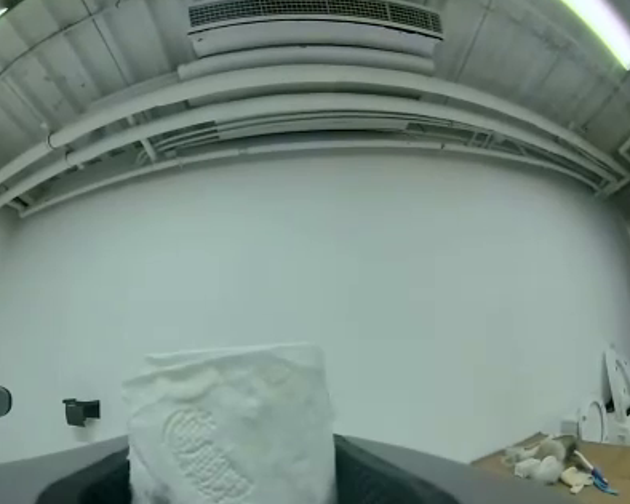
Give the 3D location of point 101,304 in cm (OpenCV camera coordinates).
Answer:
(-112.6, 22.6, 95.2)

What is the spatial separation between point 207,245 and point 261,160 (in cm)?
65.9

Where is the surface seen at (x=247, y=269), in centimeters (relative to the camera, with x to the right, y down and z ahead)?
(-32.6, 7.9, 114.7)

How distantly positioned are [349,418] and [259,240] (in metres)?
0.94

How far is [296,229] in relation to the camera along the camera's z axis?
128.7 cm

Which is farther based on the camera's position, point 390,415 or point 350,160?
point 350,160

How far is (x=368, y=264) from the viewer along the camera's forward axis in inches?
48.97

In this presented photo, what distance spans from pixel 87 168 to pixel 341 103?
1851mm

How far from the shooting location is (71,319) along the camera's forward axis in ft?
2.89

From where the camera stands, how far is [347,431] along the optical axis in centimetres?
86.0

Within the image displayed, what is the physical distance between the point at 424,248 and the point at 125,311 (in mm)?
1623

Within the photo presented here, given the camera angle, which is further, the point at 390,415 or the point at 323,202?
the point at 323,202

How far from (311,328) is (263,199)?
76.1 cm

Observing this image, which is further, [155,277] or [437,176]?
[437,176]

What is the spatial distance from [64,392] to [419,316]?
191.5 centimetres

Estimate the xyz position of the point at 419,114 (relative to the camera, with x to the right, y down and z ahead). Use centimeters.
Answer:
(68.5, -88.9, 153.4)

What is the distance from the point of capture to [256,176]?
1.44 m

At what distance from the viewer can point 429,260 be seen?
4.318ft

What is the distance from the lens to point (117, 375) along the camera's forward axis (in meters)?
0.80

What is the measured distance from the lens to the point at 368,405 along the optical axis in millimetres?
925

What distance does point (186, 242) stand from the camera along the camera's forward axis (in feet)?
3.87
